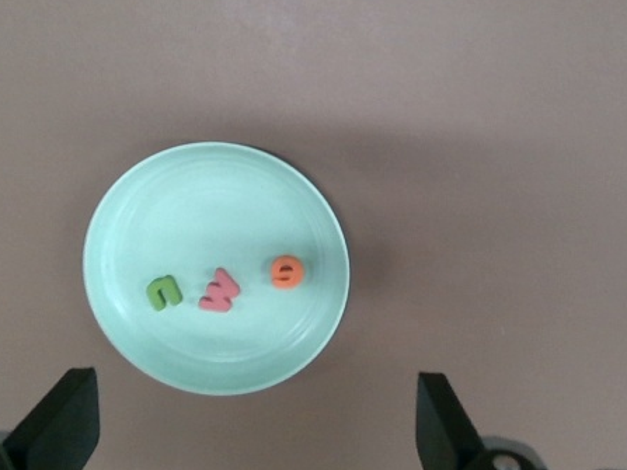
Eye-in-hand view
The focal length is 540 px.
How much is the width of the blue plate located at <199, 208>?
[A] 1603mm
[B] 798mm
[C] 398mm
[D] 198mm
[D]
